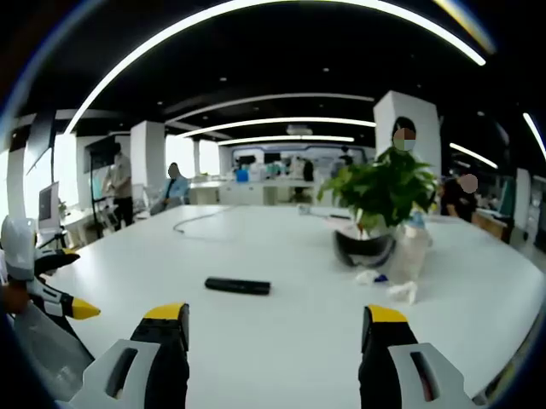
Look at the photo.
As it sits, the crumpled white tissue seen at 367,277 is 15 mm tall.
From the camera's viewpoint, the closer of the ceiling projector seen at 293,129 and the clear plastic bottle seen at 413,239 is the clear plastic bottle.
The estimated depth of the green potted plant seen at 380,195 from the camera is 413 mm.
